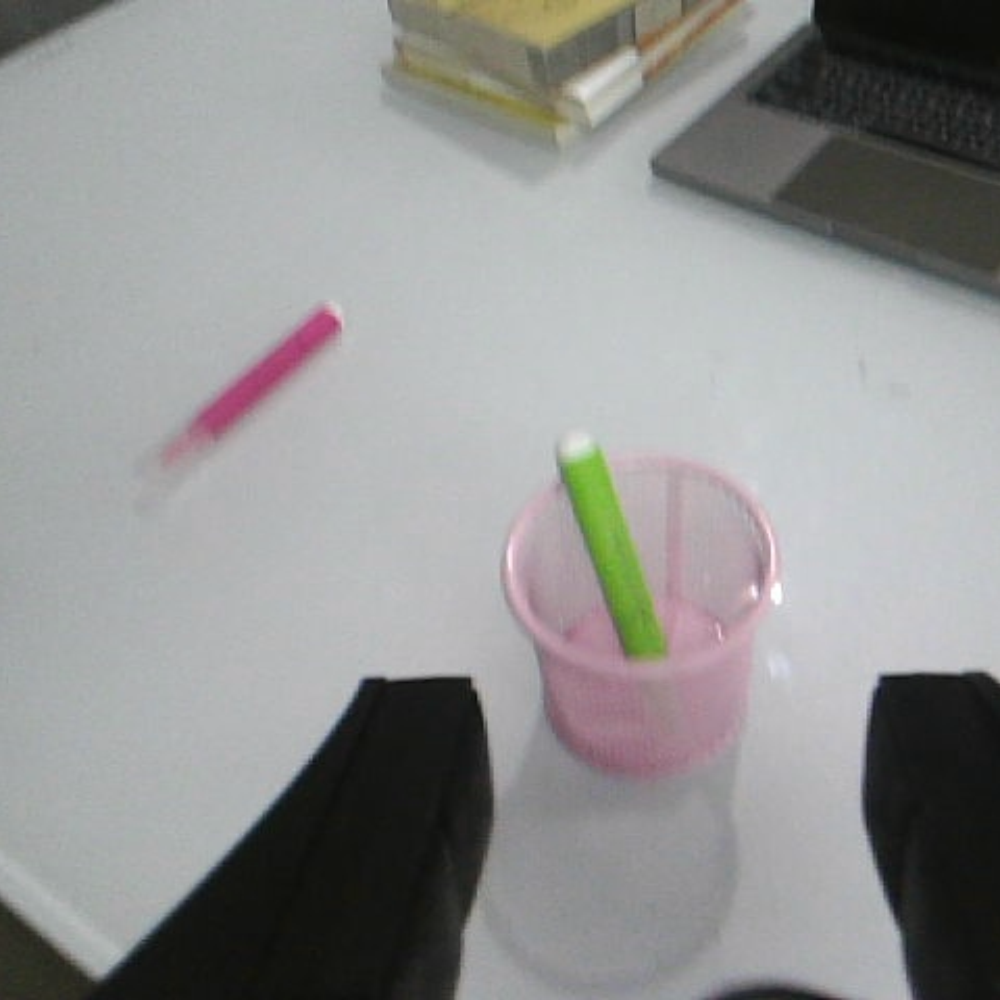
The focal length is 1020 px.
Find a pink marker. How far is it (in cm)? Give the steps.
Location: (226, 411)
Edges: (159, 468), (338, 311)
Apparent size = √((338 - 159)² + (468 - 311)²) = 238 px
Physical size ≈ 11.6 cm
Distance from the camera = focal length · physical size / apparent size = 1020 · 11.6 / 238 = 49.7 cm
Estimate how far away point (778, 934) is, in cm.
35.3
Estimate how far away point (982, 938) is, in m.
0.077
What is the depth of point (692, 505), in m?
0.365
